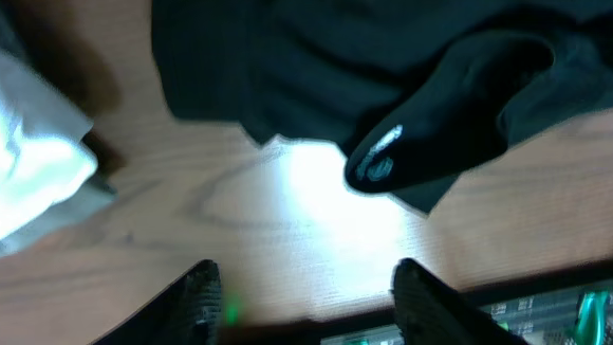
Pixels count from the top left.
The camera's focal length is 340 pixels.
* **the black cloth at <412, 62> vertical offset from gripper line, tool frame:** 1.1 in up
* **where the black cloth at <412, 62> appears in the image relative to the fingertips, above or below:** above
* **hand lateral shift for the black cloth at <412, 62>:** 2.7 in right
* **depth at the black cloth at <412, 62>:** 8.9 in
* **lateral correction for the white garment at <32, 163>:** left
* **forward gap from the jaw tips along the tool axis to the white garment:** 3.4 in
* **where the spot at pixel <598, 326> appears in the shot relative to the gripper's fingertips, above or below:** below
